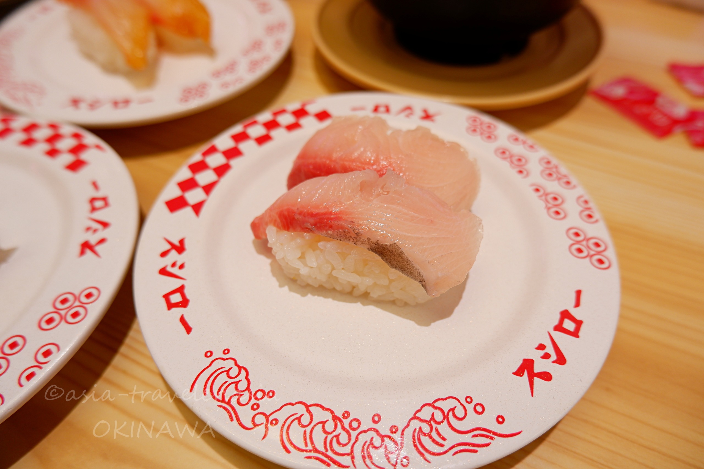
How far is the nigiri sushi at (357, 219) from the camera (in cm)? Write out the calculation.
Endpoints: (278, 197), (474, 262)
Actual size ~ 6.1 cm
Size in the image = sqrt((474 - 278)**2 + (262 - 197)**2) = 206 px
Focal length ~ 450 px
Depth = focal length * actual size / size in the image = 450 * 6.1 / 206 = 13.3 cm
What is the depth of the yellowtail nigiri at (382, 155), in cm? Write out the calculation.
Endpoints: (298, 153), (479, 178)
Actual size ~ 6.2 cm
Size in the image = sqrt((479 - 298)**2 + (178 - 153)**2) = 183 px
Depth = focal length * actual size / size in the image = 450 * 6.2 / 183 = 15.2 cm
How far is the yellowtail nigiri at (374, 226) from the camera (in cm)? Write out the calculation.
Endpoints: (279, 197), (475, 261)
Actual size ~ 6.1 cm
Size in the image = sqrt((475 - 279)**2 + (261 - 197)**2) = 206 px
Depth = focal length * actual size / size in the image = 450 * 6.1 / 206 = 13.3 cm
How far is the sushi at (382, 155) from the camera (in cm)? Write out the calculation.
Endpoints: (297, 154), (480, 177)
Actual size ~ 6.2 cm
Size in the image = sqrt((480 - 297)**2 + (177 - 154)**2) = 184 px
Depth = focal length * actual size / size in the image = 450 * 6.2 / 184 = 15.2 cm
